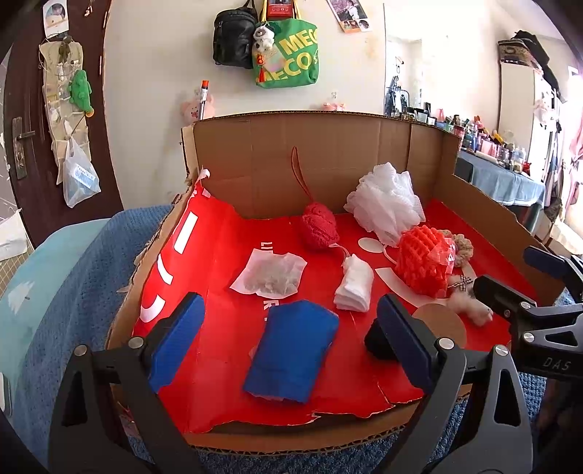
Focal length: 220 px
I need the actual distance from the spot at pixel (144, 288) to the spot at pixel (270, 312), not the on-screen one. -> Roughly 3.7 inches.
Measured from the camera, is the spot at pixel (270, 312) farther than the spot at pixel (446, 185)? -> No.
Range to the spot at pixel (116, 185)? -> Roughly 44.6 inches.
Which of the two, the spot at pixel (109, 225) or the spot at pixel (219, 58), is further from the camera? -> The spot at pixel (219, 58).
